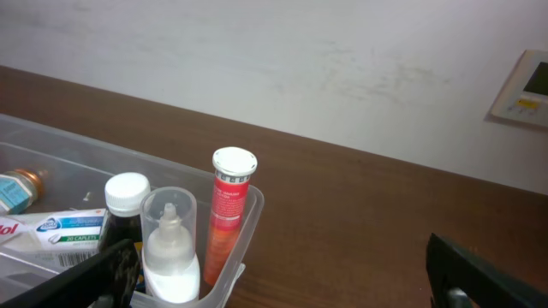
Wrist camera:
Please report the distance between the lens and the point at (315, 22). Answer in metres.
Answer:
I'd estimate 0.542 m.
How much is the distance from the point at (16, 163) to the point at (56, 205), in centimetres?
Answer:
I get 5.9 cm.
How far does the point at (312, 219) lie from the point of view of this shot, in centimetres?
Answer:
Looks like 39.3 cm.
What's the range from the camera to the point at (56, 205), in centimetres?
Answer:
About 31.4 cm.
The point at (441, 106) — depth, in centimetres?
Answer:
Looks like 57.9 cm.
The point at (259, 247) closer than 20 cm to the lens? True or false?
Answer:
False
